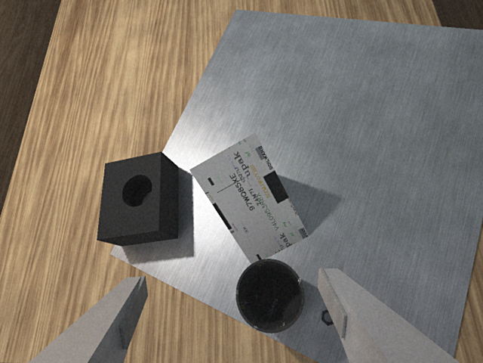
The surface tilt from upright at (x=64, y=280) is 90 degrees.
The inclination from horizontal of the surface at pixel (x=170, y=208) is 90 degrees.
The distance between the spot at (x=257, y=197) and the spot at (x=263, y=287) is 10 cm.
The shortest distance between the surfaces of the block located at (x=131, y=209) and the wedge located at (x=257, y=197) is 6 cm.
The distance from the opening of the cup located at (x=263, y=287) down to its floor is 5 cm.
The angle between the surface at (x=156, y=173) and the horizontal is 2 degrees.
